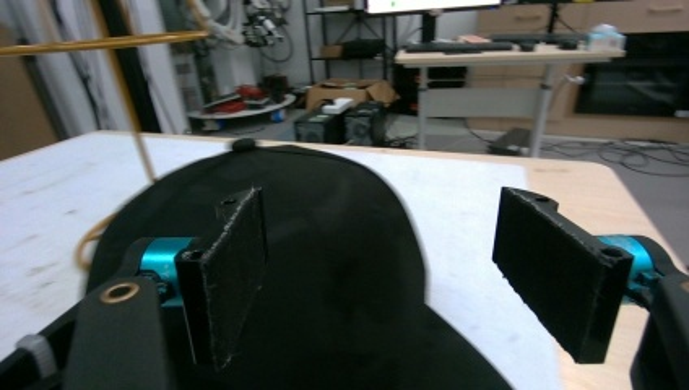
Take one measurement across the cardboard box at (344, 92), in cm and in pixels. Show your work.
True size ≈ 67.9 cm
Opposite edges: (307, 94), (395, 91)
Size in the image = √((395 − 307)² + (94 − 91)²) = 88 px
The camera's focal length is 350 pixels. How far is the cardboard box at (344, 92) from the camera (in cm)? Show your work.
Distance from the camera = focal length × true size / size in the image = 350 × 67.9 / 88 = 270.1 cm
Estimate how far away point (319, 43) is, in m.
3.202
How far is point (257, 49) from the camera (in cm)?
332.9
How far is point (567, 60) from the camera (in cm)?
128.8
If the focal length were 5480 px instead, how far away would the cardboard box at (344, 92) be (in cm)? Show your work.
Distance from the camera = focal length × true size / size in the image = 5480 × 67.9 / 88 = 4228.3 cm
